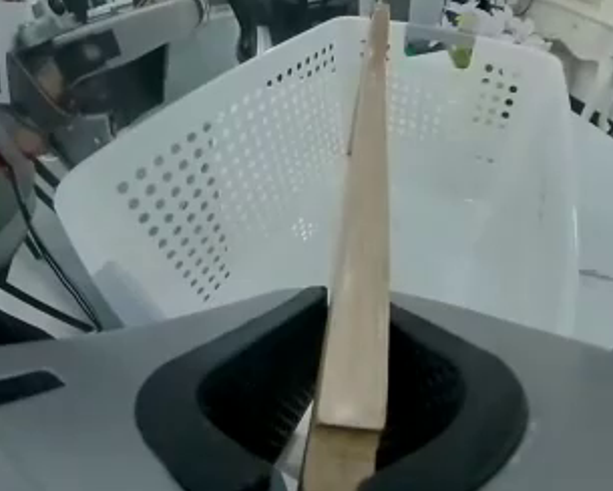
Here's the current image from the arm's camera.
- For this image, determine the depth of the spot at pixel <336, 37>.
1. 29.8 cm
2. 64.5 cm
- 1
- Estimate depth: the container seen at <216, 190>.
1. 27.3 cm
2. 52.8 cm
- 1
- How far is the spot at pixel <306, 200> from where the picture was taken?
1. 79.3 cm
2. 39.3 cm
- 2
- Between the spot at pixel <609, 210> and the spot at pixel <579, 49>, what's closest to the camera?
1. the spot at pixel <579, 49>
2. the spot at pixel <609, 210>
- 2
